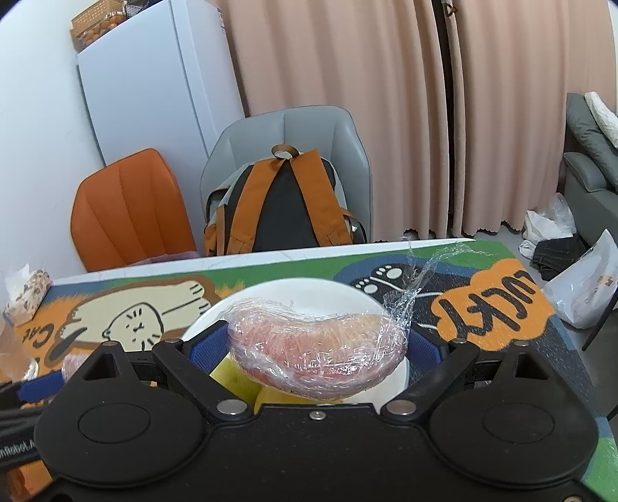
<question>Does the spot at pixel <409, 23> fall at a range of less than 60cm from the camera?</question>
<answer>no</answer>
<question>Depth of the spot at pixel <91, 321> from the viewer (centimeters)? Tell me briefly.</question>
<answer>The z-distance from the camera to the spot at pixel <91, 321> is 35.5cm.</answer>
<question>How far is the spot at pixel <409, 23> located from the spot at pixel <325, 93> (centimeters)? Tell me briefly.</question>
<answer>As the crow flies, the spot at pixel <409, 23> to the spot at pixel <325, 93> is 55.0cm.</answer>
<question>What is the depth value of the spot at pixel <325, 93> (centimeters)? Tell me briefly.</question>
<answer>Relative to the camera, the spot at pixel <325, 93> sits at a depth of 122.5cm.</answer>
<question>how far away is the spot at pixel <284, 90> from the camera in this shot
I need it in centimeters. Tell me briefly.</question>
<answer>The spot at pixel <284, 90> lies at roughly 122.3cm from the camera.</answer>
<question>What's the distance between the spot at pixel <91, 321> and the spot at pixel <269, 119> (centimeters)? Tell me briefly.</question>
<answer>The straight-line distance between the spot at pixel <91, 321> and the spot at pixel <269, 119> is 67.6cm.</answer>
<question>How far back from the lens is the spot at pixel <269, 119> (centimeters)? Tell me briefly.</question>
<answer>The camera is separated from the spot at pixel <269, 119> by 75.1cm.</answer>
